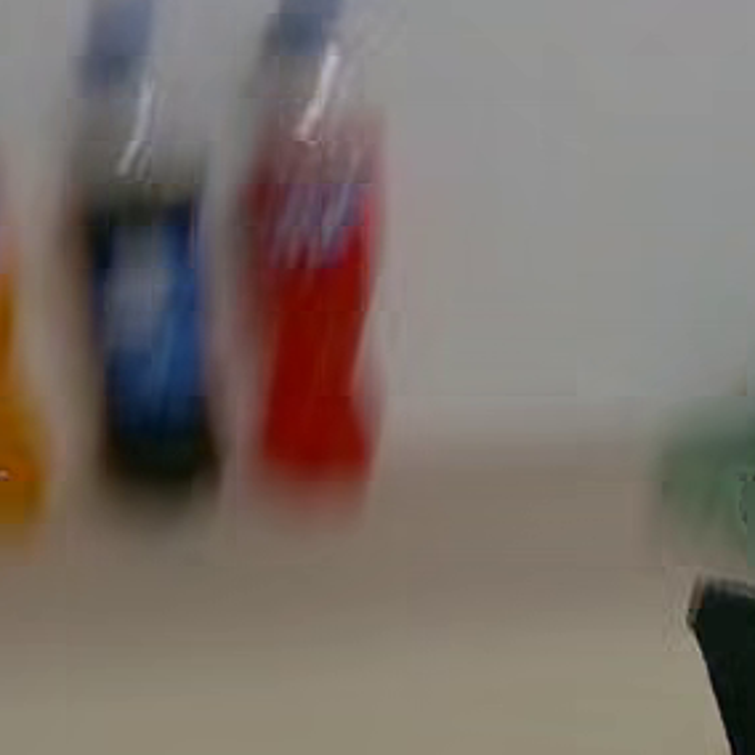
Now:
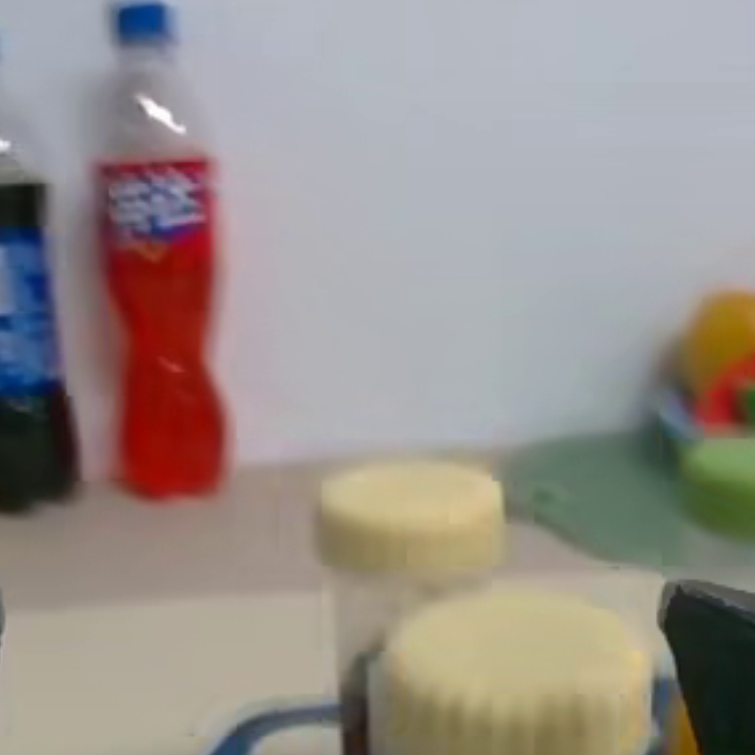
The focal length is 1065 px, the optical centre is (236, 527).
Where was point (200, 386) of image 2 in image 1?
[348, 390]
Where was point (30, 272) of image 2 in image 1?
[180, 272]
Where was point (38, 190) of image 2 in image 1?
[192, 182]
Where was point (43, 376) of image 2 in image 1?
[191, 379]
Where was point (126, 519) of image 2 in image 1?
[268, 530]
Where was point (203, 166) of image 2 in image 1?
[366, 162]
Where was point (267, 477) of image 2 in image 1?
[409, 469]
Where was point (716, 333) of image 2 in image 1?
out of view
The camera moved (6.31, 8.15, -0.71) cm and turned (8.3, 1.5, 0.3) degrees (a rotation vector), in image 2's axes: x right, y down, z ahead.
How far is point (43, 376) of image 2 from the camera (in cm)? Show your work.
In image 1: (191, 379)
Lens distortion: small
Without the rotation = (191, 379) rotated by (-8.3, -1.5, -0.3) degrees = (163, 534)
Shift in y = 534 − 376 = 158 px
Pixels from centre = 534 − 527 = 7 px
Depth = (focal length × move down − pixels from centre × move ahead) / shift = (1065 × 8.15 − 7 × (-0.71)) / 158 = (8679.75 − (-4.97)) / 158 = 8684.72 / 158 = 55.0 cm
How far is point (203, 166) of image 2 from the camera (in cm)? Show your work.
In image 1: (366, 162)
Lens distortion: small
Without the rotation = (366, 162) rotated by (-8.3, -1.5, -0.3) degrees = (332, 328)
Shift in y = 328 − 166 = 162 px
Pixels from centre = 328 − 527 = -199 px
Depth = (focal length × move down − pixels from centre × move ahead) / shift = (1065 × 8.15 − (-199) × (-0.71)) / 162 = (8679.75 − 141.29) / 162 = 8538.46 / 162 = 52.7 cm
